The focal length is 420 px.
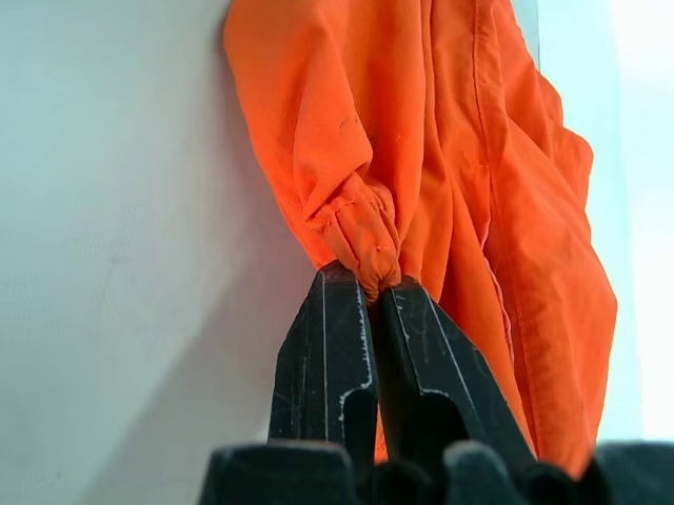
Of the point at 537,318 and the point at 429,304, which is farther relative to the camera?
the point at 537,318

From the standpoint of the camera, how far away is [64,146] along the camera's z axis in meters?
0.09

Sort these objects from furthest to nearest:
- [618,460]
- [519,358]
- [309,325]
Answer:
[519,358], [309,325], [618,460]

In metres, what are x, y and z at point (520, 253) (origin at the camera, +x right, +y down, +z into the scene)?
(0.063, 0.000, 0.137)

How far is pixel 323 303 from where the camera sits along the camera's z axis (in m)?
0.07

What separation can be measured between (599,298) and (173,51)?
164 millimetres

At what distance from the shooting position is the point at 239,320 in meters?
0.12

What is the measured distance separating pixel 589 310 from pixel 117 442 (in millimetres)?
152

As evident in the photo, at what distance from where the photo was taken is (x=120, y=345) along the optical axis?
0.10 metres

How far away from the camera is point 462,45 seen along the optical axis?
160mm

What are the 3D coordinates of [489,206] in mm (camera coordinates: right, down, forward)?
(54, -16, 143)

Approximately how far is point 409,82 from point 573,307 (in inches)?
3.67

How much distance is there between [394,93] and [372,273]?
5.9 centimetres

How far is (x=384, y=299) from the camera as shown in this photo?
75 millimetres

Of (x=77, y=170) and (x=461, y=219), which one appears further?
(x=461, y=219)

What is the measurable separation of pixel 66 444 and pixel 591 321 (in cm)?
16.1

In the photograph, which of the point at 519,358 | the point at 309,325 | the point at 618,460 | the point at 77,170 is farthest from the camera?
the point at 519,358

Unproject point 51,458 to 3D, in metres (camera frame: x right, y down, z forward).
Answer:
(-0.059, 0.043, 0.086)

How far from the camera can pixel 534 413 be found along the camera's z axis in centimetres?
12.3

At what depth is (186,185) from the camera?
4.39 inches

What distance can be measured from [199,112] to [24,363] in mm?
75

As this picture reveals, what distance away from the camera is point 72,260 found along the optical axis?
0.09 m

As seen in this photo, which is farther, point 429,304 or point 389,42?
point 389,42
